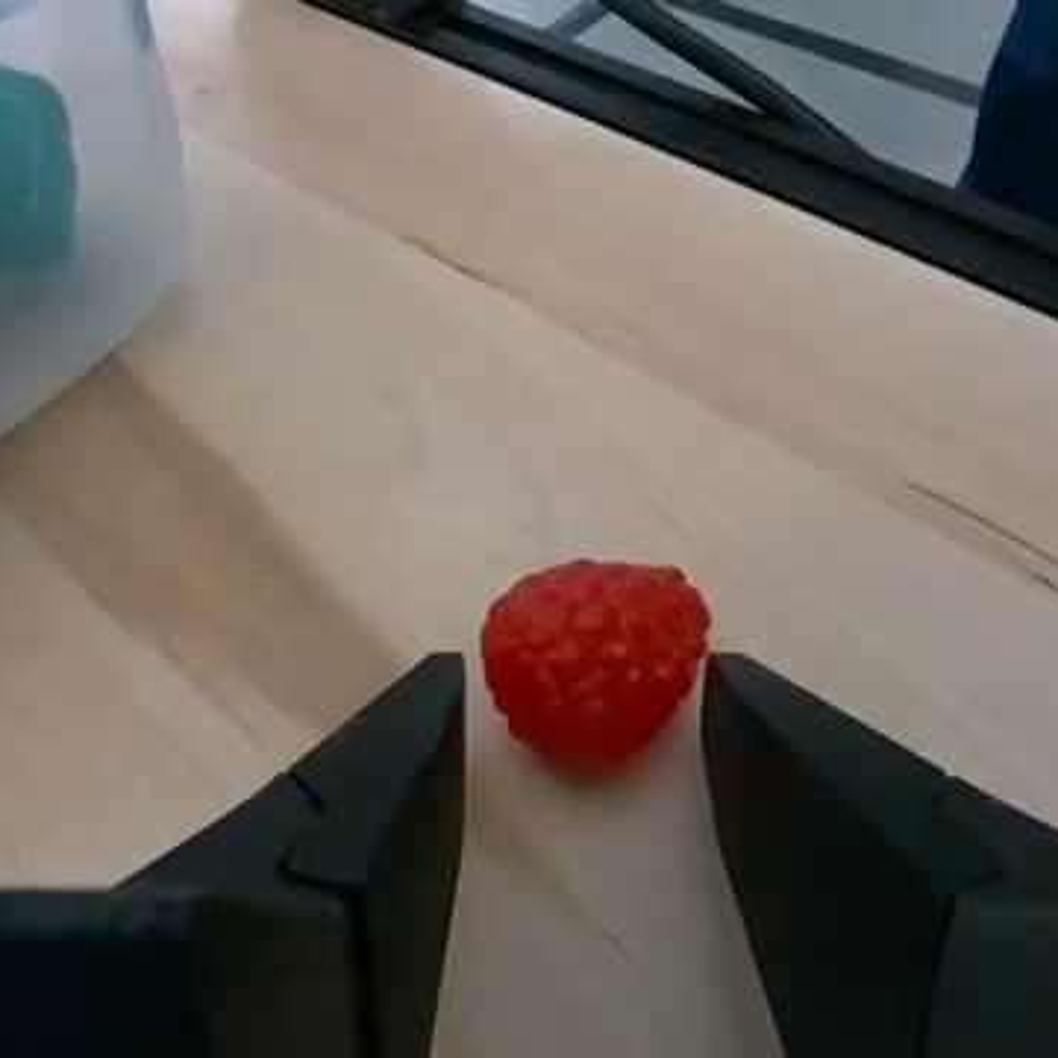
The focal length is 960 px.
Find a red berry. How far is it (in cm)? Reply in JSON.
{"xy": [592, 659], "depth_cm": 10.4}
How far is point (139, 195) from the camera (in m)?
0.147
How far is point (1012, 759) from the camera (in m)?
0.115
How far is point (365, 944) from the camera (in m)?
0.060
